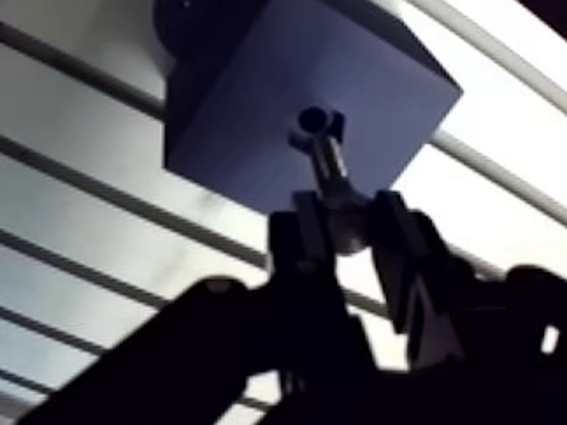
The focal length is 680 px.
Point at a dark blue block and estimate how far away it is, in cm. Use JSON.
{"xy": [283, 46], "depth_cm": 20.5}
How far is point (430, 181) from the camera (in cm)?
32.0
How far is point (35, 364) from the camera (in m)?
0.37
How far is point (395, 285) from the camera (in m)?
0.15
